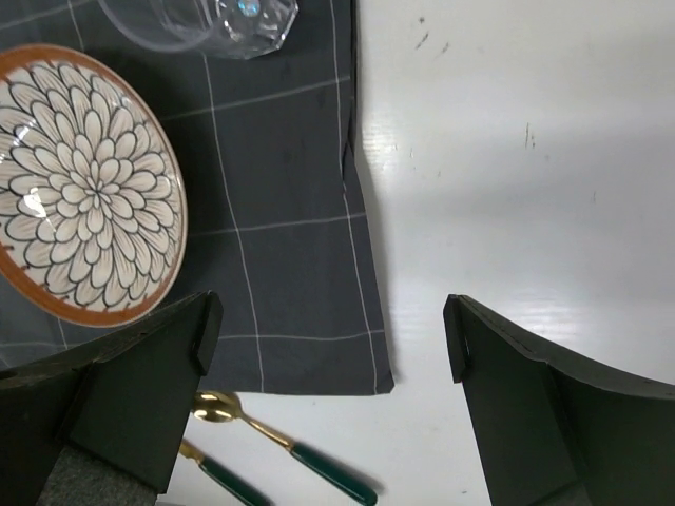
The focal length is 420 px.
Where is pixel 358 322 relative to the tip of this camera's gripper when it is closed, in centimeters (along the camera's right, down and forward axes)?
(1.4, 3.3, 15.2)

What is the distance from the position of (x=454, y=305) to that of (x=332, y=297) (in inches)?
6.31

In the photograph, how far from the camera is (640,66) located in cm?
22.4

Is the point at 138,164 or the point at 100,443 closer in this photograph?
the point at 100,443

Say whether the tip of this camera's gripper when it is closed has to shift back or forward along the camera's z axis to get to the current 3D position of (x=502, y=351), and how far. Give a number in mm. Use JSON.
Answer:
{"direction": "back", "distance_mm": 48}

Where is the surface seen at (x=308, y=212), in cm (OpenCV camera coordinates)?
(-2.7, -2.6, 29.1)

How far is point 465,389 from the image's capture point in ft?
0.44

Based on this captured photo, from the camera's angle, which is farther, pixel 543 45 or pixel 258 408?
pixel 258 408

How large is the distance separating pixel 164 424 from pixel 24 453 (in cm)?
4.9

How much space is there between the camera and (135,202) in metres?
0.32

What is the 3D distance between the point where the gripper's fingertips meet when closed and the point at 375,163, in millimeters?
149

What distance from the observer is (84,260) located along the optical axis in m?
0.35

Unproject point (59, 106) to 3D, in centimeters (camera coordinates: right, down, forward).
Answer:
(-21.9, -10.9, 31.2)

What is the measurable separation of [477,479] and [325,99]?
308 millimetres

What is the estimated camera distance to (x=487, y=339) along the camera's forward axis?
0.366ft

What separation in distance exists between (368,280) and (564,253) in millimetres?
128

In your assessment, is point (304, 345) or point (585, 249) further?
point (304, 345)

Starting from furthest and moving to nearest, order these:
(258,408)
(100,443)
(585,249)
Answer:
(258,408) > (585,249) > (100,443)

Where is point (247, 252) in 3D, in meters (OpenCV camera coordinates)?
(-0.076, 0.002, 0.315)

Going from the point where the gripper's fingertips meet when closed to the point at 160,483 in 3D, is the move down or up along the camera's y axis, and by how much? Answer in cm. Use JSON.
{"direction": "down", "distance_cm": 4.4}

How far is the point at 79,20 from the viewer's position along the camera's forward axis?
295 millimetres

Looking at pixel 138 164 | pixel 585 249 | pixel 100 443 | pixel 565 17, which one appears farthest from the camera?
pixel 138 164

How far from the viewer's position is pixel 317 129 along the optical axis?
27.3 centimetres

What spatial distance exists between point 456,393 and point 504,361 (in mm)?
229

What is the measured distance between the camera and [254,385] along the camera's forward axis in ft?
1.12

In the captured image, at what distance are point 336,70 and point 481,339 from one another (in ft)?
0.67

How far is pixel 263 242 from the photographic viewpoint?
30.9cm
